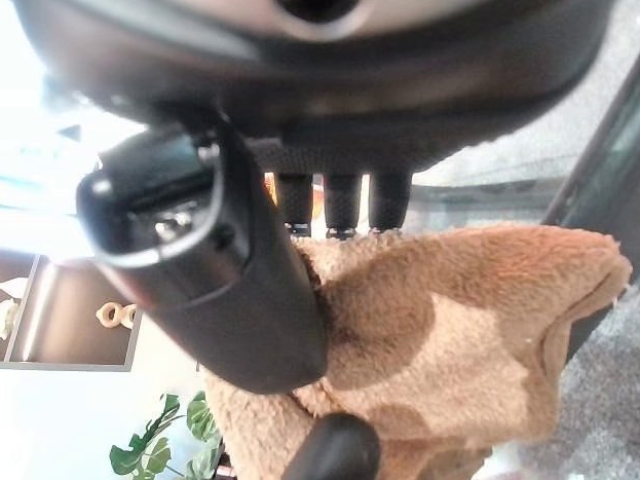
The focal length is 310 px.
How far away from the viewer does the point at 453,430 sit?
104 mm

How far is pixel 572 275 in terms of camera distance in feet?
0.287

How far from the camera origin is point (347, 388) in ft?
0.309

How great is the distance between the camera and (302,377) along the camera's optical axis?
0.080 metres

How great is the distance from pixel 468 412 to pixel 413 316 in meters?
0.044

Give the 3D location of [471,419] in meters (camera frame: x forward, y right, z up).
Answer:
(0.103, 0.050, -0.060)

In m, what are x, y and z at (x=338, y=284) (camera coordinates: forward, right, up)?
(0.085, 0.005, -0.012)

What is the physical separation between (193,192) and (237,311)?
0.92 inches

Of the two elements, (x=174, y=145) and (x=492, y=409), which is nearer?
(x=174, y=145)

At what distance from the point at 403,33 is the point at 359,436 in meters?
0.084

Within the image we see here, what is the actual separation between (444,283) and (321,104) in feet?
0.199

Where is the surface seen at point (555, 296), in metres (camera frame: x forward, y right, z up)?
(0.089, 0.067, -0.016)

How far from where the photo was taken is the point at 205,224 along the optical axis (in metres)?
0.048

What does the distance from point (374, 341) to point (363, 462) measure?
0.029 m

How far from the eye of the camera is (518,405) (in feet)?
0.332

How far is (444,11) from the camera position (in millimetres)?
41

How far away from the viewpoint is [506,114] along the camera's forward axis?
0.181ft

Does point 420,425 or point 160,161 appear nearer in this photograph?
point 160,161

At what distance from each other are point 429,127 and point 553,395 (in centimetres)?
10.7

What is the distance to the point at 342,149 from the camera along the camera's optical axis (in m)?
0.064

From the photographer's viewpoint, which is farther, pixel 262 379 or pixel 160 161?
pixel 262 379
